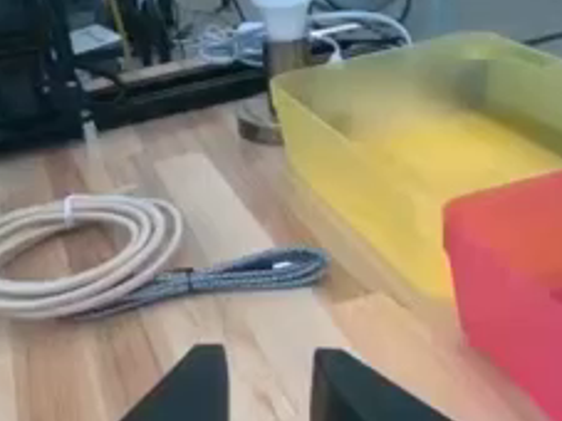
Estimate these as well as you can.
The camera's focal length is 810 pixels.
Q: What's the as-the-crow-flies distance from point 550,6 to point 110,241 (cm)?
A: roughly 390.6 cm
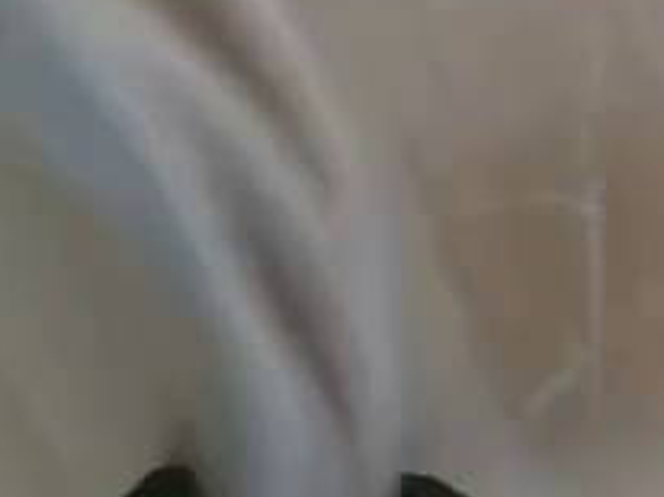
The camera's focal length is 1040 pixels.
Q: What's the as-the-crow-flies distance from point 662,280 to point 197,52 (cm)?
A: roughly 5.2 cm
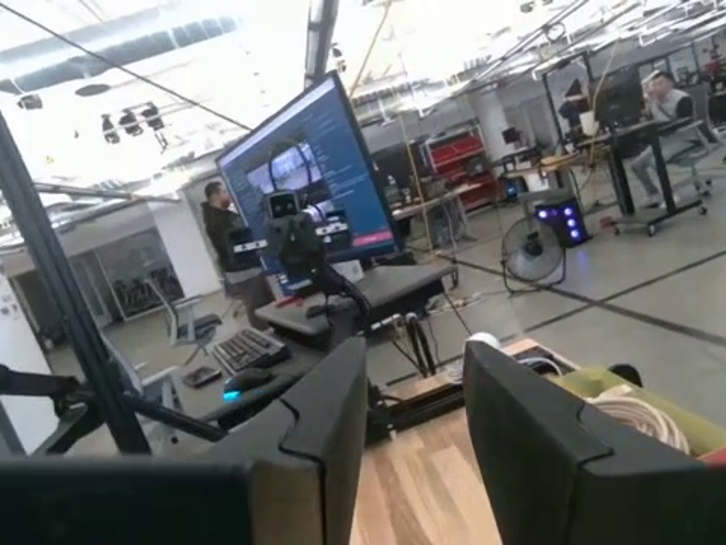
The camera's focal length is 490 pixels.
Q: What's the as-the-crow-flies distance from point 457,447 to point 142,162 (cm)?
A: roughly 453.7 cm
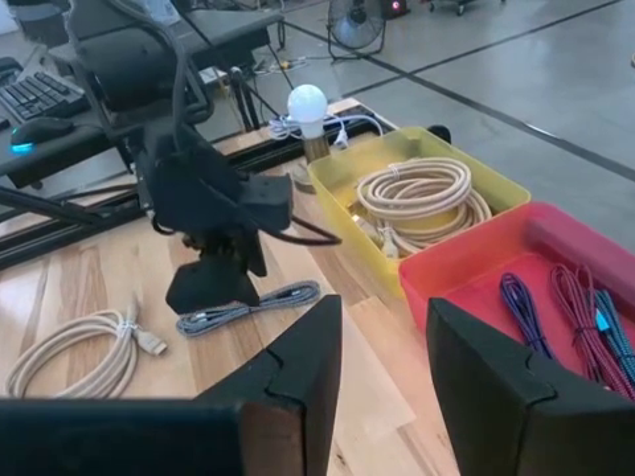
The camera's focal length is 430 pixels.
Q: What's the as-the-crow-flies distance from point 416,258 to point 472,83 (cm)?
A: roughly 293.2 cm
